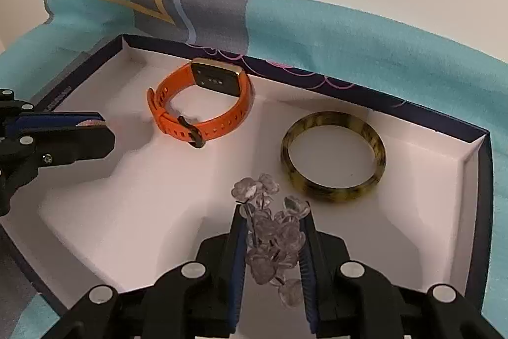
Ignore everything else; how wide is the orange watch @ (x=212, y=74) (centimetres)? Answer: 6.7 cm
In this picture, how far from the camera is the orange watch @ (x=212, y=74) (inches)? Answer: 8.1 in
